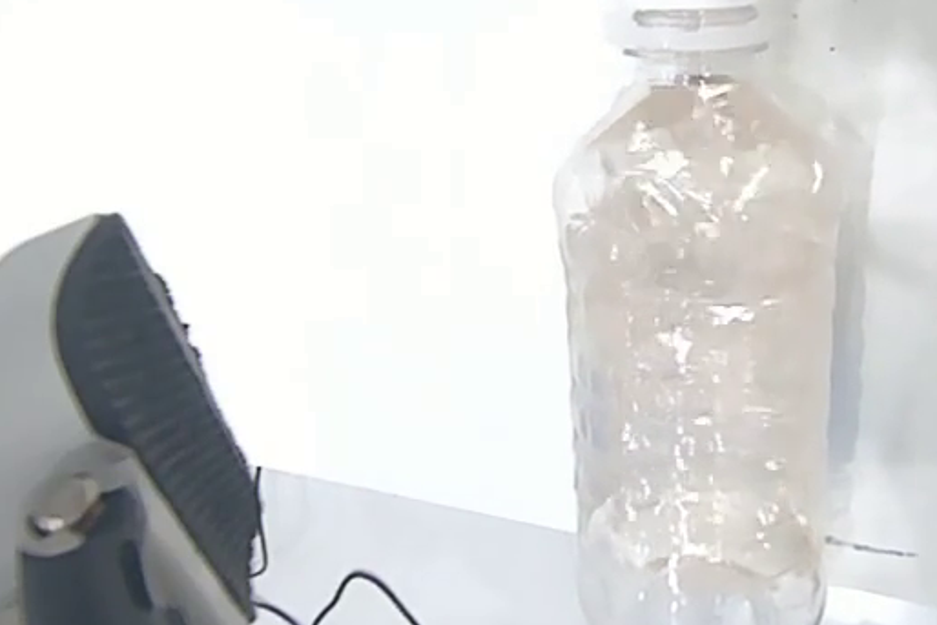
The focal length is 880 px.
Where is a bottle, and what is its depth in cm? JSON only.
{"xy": [702, 206], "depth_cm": 19.2}
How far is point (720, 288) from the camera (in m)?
0.197
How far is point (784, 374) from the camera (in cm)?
21.0
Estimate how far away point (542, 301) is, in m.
0.261
